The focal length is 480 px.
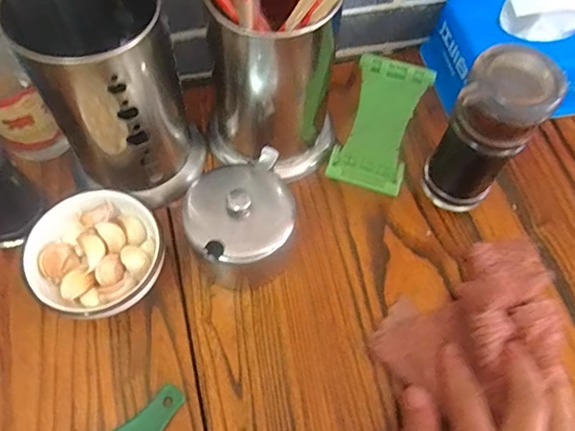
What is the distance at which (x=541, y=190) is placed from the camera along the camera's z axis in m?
0.436

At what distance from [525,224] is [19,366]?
42.7cm

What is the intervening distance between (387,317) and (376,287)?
0.027m

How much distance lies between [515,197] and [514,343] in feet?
0.468

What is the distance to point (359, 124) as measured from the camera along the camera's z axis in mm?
419

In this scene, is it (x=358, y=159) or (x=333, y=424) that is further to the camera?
(x=358, y=159)

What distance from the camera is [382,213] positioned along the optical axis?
424 millimetres

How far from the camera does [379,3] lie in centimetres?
46.2

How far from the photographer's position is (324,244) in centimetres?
40.9

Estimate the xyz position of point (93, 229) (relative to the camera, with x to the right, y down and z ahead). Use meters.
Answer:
(-0.148, 0.011, 0.369)

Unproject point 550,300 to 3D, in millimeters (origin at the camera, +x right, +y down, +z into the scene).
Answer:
(203, 65, 373)

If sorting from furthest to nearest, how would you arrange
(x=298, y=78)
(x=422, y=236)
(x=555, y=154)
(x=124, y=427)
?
(x=555, y=154)
(x=422, y=236)
(x=298, y=78)
(x=124, y=427)

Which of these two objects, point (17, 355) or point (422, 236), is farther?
point (422, 236)

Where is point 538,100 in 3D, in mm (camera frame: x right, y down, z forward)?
(162, -74, 312)

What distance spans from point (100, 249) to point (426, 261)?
0.862ft

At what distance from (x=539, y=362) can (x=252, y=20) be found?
30.3 centimetres

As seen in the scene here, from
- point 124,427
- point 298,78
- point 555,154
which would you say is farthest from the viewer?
point 555,154

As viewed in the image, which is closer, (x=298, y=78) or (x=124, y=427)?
(x=124, y=427)

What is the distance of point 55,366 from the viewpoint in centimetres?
35.8

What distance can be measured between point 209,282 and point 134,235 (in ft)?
0.228

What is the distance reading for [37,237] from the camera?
35.6 centimetres

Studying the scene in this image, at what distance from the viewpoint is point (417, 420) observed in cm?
32.5

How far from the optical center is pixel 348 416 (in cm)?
34.7
